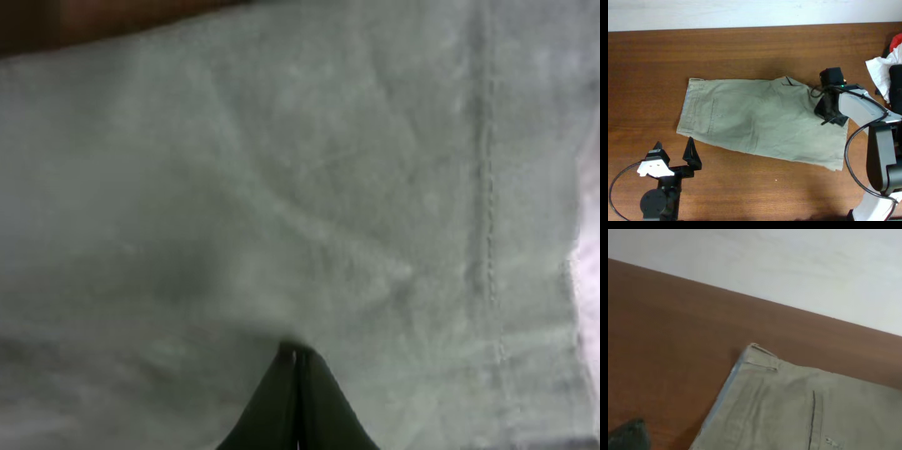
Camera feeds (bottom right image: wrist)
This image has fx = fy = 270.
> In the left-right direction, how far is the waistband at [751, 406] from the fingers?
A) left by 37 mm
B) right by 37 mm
A) left by 37 mm
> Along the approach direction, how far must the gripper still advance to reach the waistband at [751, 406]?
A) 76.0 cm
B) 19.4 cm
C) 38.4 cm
B) 19.4 cm
